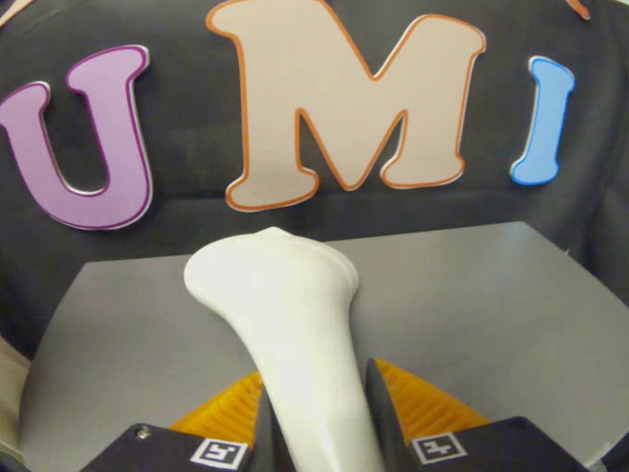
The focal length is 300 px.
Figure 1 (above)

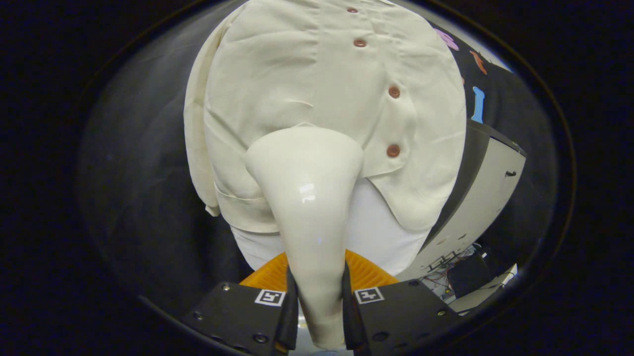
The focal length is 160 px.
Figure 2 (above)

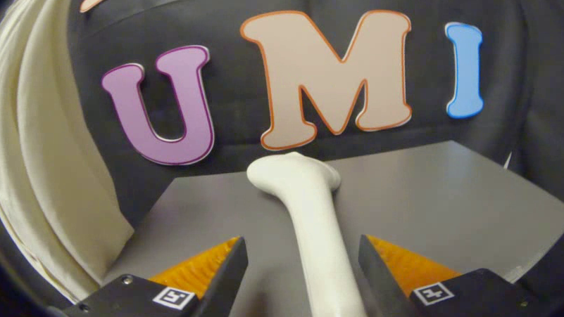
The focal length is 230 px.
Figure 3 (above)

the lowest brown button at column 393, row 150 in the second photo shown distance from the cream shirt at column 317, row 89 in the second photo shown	11 cm
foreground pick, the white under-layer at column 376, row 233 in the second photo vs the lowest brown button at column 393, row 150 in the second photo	the lowest brown button
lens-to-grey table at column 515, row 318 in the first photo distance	19 cm
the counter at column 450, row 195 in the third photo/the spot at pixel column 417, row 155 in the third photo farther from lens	the spot at pixel column 417, row 155 in the third photo
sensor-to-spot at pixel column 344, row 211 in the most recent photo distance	25 cm
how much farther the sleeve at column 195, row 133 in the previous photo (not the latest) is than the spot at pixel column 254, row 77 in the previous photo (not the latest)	4 cm
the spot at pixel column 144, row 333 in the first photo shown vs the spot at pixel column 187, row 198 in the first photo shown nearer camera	the spot at pixel column 144, row 333 in the first photo shown
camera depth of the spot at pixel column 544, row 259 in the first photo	26 cm
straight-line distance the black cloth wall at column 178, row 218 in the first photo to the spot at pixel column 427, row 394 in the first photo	39 cm
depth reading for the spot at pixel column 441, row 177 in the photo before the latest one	19 cm
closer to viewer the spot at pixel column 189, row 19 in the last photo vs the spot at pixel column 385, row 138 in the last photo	the spot at pixel column 189, row 19 in the last photo
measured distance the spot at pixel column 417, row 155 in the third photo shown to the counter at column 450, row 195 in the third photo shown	13 cm
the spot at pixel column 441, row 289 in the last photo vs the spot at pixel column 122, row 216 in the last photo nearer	the spot at pixel column 441, row 289 in the last photo
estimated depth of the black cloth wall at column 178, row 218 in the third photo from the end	39 cm
